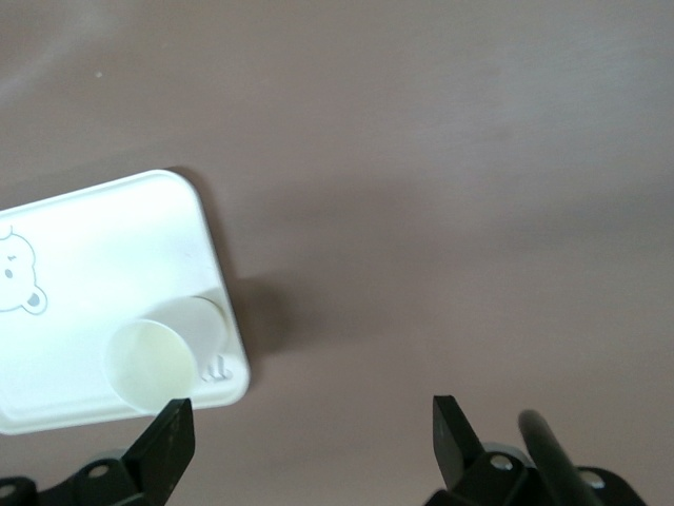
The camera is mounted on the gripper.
### With the camera's rightward direction counted as positive, is the sideways correction the gripper needs to line up with the cup negative or positive?
Negative

### Would nudging the cup a little to the left in the camera's view make the gap between the cup and the gripper larger or smaller?
Larger

